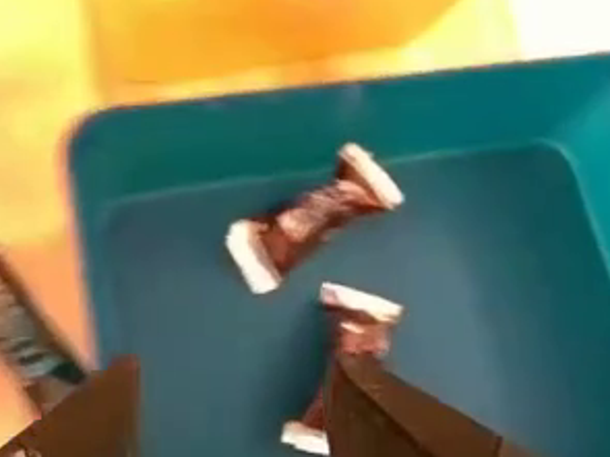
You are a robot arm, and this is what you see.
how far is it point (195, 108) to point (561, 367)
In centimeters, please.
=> 20.0
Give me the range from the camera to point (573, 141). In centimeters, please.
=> 35.1
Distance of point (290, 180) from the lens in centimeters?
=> 31.5
